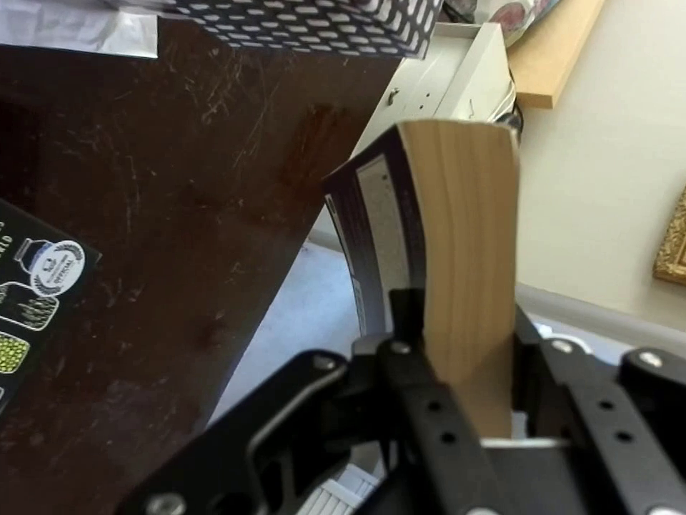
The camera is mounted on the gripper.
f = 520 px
**Question:** Can you see whether pixel (432, 382) or pixel (519, 376) is farther from the camera?
**Answer:** pixel (519, 376)

**Question:** For this photo, is pixel (144, 292) or pixel (486, 50) closer to the camera?
**Answer:** pixel (144, 292)

**Question:** Estimate, in the real 3D scene, the distance from pixel (144, 292) to pixel (96, 391). I need it in inches. Digits only.
**Answer:** 3.7

**Question:** What distance is pixel (96, 391) from the camera at in inches? Digits only.
**Answer:** 18.2

**Question:** how far pixel (432, 382) from pixel (486, 50)
I need it in inches. Digits only.
**Answer:** 47.0

**Question:** Is it the case that pixel (424, 228) lies farther from the camera than pixel (244, 252)?
**Answer:** No

